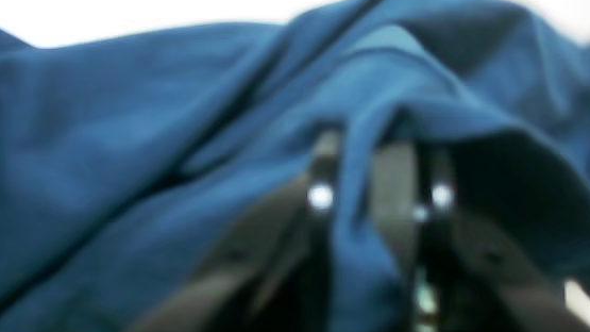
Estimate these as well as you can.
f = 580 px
<question>What's the z-distance of pixel 410,284 from the camera?</question>
<answer>0.096 m</answer>
<question>I want to know how far pixel 93,210 is from the camera.</question>
<answer>0.192 m</answer>
<question>How far away does pixel 28,227 sit from the point where this was shot?</question>
<answer>0.193 m</answer>
